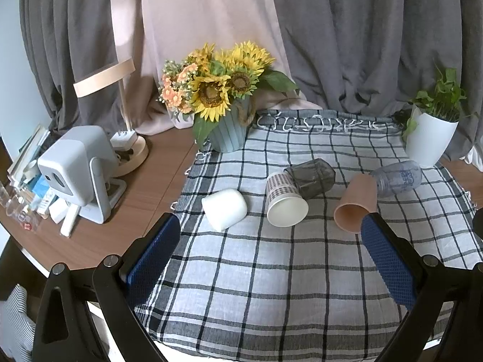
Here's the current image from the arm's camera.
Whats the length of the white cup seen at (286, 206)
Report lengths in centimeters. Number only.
10.3
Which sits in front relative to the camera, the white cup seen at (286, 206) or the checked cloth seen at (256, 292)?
checked cloth
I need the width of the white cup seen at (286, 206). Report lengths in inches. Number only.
2.4
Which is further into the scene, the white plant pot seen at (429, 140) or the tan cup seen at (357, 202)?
white plant pot
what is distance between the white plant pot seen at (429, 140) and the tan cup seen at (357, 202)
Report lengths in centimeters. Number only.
30.3
